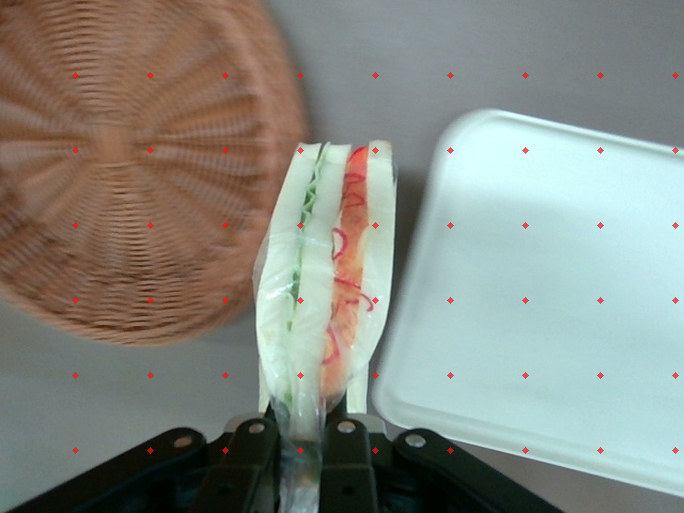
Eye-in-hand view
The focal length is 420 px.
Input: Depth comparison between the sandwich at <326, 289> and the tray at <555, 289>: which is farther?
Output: the tray
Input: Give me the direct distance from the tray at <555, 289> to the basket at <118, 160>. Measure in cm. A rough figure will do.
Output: 34 cm
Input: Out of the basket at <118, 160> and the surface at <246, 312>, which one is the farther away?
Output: the surface at <246, 312>
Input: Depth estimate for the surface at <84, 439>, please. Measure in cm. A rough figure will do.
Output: 43 cm
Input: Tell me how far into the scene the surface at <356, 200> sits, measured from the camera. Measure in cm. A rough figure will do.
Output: 16 cm
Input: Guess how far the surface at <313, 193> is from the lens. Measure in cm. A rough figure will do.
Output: 16 cm
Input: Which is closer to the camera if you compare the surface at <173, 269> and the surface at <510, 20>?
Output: the surface at <510, 20>
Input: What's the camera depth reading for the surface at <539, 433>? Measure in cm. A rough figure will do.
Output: 36 cm
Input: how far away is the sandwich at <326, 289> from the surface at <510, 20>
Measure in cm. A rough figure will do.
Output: 23 cm
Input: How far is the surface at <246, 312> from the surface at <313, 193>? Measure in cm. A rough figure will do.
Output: 22 cm
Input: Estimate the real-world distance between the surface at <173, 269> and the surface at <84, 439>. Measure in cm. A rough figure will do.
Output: 24 cm
